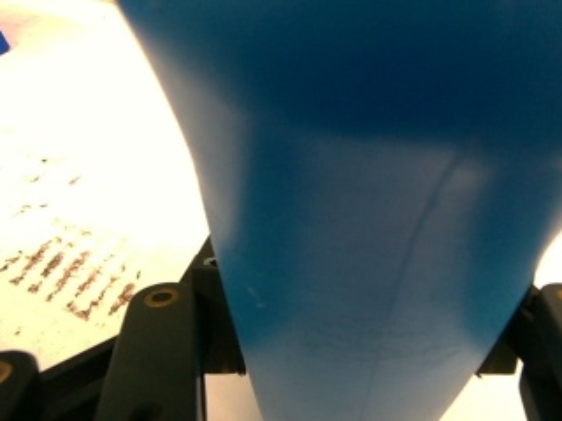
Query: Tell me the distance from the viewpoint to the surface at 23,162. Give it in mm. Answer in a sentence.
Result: The surface at 23,162 is at a depth of 253 millimetres.
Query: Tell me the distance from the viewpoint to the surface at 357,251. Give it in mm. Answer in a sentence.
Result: The surface at 357,251 is at a depth of 51 millimetres.
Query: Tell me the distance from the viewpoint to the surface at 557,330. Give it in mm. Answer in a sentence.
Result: The surface at 557,330 is at a depth of 60 millimetres.
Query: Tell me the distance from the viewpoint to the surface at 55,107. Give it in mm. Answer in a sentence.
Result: The surface at 55,107 is at a depth of 293 millimetres.
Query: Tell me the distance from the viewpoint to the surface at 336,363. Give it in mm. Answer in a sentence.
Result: The surface at 336,363 is at a depth of 71 millimetres.
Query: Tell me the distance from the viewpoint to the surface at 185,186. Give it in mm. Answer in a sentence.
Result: The surface at 185,186 is at a depth of 232 millimetres.
